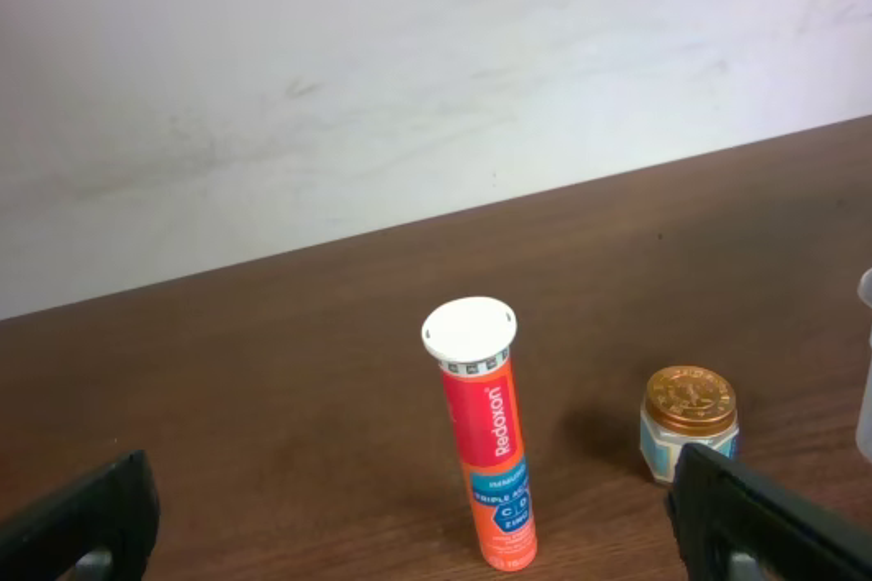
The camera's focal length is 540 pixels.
how far ahead along the gripper direction is the container at (470, 327)
[A] 0.15 m [B] 0.05 m [C] 0.03 m [D] 0.09 m
D

Work out how far the small gold-lidded jar is from the camera's viewpoint.
[A] 0.51 m [B] 0.24 m
B

How far is the container at (470, 327) displaced sideways from the gripper fingers? No need to be exact.
Right 0.02 m

